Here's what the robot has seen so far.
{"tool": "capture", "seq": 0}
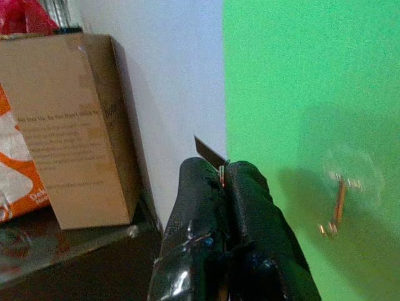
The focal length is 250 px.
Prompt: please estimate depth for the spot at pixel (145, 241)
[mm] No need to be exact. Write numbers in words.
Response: five hundred forty-two millimetres

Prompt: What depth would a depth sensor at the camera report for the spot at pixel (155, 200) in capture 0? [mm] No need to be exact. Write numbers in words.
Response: five hundred forty-two millimetres

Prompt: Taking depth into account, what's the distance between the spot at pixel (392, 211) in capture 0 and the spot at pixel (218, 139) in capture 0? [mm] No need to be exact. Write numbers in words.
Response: one hundred thirty millimetres

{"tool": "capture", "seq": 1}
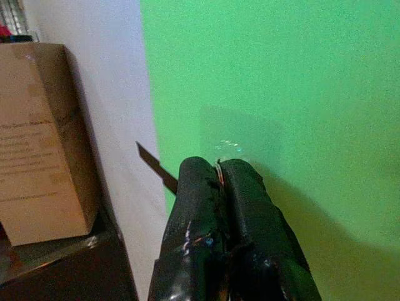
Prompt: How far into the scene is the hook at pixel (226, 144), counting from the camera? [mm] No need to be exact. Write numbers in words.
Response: one hundred eighteen millimetres

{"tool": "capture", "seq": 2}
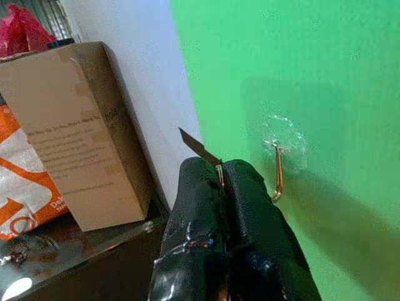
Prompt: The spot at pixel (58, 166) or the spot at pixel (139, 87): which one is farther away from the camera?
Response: the spot at pixel (58, 166)

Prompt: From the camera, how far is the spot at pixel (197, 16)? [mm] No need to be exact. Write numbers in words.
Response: one hundred thirty-two millimetres

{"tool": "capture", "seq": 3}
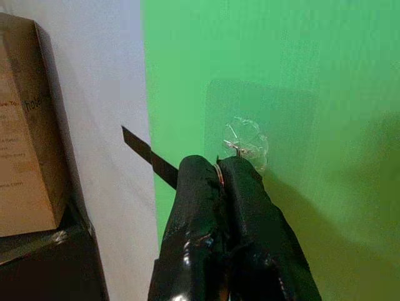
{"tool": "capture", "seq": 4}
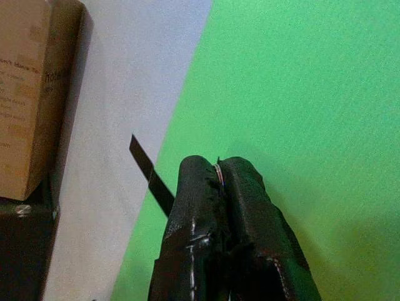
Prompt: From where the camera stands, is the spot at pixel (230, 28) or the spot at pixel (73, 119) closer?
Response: the spot at pixel (230, 28)

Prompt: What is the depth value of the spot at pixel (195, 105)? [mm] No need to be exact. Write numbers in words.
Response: one hundred eighty-one millimetres

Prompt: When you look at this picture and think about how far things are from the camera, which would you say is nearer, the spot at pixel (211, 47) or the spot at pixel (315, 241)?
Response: the spot at pixel (315, 241)

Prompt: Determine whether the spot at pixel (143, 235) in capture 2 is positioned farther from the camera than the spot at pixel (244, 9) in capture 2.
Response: yes

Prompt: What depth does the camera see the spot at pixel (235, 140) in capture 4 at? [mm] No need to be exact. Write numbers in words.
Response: one hundred forty-two millimetres

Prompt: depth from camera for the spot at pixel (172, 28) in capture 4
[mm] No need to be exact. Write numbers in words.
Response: two hundred twenty-three millimetres

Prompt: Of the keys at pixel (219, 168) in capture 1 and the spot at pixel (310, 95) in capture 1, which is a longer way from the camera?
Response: the keys at pixel (219, 168) in capture 1

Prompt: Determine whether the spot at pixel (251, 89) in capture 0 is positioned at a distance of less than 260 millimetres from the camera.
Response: yes

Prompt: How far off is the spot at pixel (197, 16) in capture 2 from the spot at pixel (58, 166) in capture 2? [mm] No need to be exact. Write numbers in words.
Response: five hundred two millimetres

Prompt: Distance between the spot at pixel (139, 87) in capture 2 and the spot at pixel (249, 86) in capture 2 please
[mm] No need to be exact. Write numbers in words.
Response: two hundred ninety-six millimetres

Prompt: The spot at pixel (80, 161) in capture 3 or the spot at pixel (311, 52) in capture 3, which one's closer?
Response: the spot at pixel (311, 52) in capture 3

